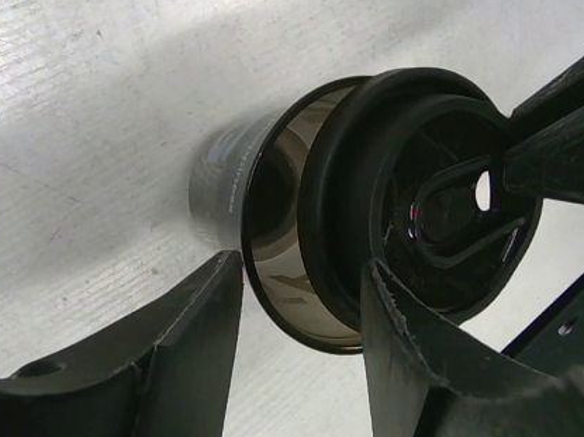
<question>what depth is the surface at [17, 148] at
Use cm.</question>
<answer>20.9 centimeters.</answer>
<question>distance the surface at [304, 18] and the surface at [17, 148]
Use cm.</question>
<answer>13.6 centimeters.</answer>
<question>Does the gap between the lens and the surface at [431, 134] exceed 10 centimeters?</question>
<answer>Yes.</answer>
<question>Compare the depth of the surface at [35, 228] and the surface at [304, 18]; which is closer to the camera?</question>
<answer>The surface at [35, 228].</answer>
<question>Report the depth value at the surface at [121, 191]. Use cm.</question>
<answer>22.9 centimeters.</answer>
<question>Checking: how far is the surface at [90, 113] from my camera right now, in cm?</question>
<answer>21.9 centimeters.</answer>
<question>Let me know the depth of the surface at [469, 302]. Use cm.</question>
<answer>17.1 centimeters.</answer>
